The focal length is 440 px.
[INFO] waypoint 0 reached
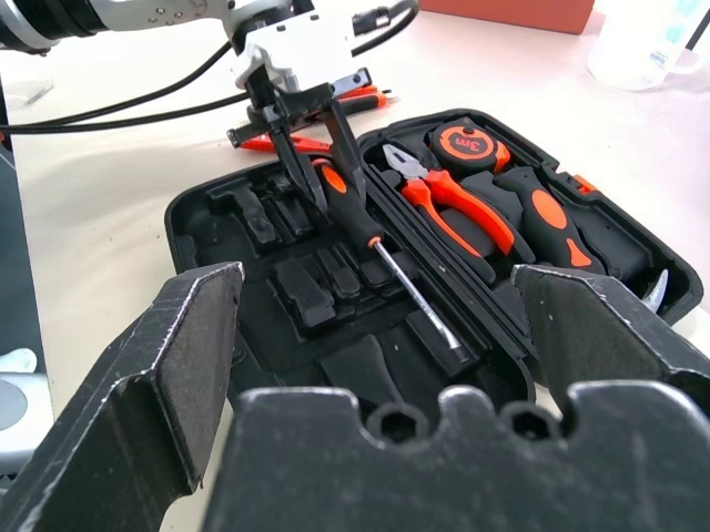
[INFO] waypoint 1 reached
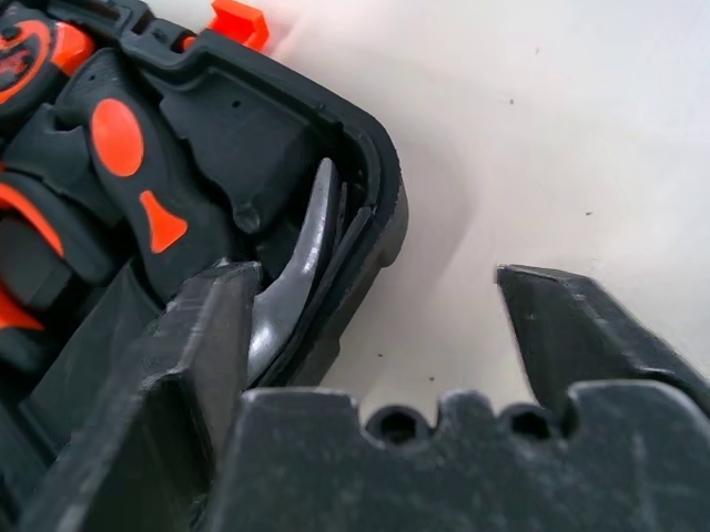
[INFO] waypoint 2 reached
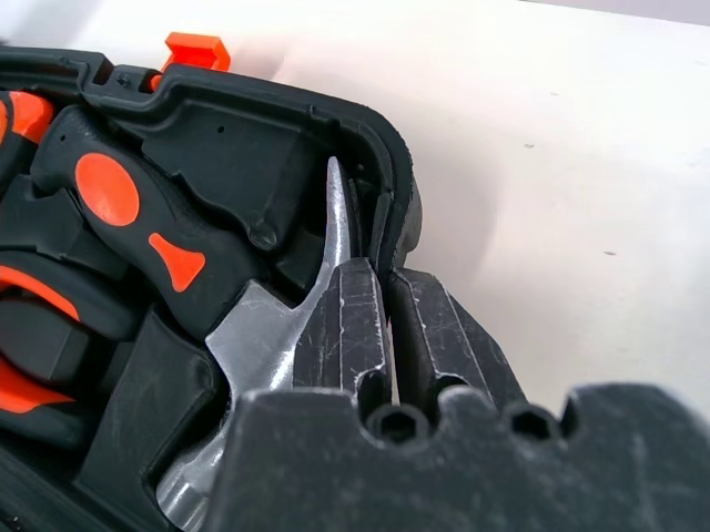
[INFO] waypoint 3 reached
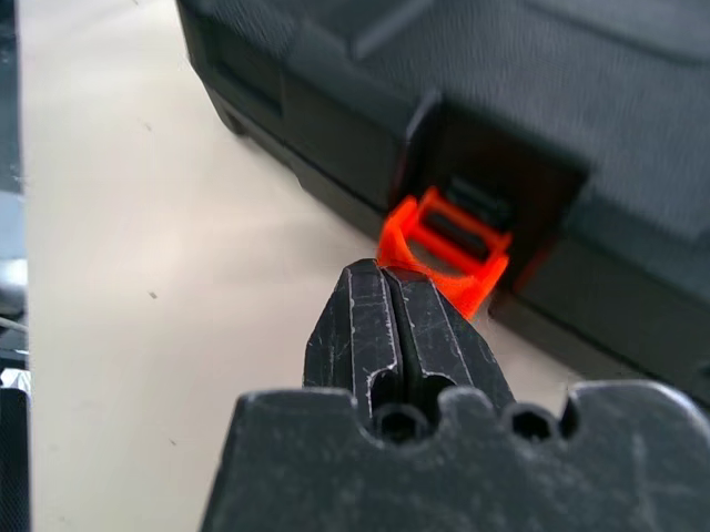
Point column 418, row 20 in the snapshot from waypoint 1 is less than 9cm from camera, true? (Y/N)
N
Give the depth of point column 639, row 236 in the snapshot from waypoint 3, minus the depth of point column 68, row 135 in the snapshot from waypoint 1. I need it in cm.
-8.5
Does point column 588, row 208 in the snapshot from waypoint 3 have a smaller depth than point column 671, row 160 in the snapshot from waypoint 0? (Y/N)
Y
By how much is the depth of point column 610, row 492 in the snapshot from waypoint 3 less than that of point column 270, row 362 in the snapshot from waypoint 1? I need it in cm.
7.2
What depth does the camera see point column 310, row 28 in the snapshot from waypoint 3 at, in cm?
10.5
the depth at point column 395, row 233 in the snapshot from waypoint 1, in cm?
12.1
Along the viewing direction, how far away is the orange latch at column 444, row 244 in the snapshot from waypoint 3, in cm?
10.4
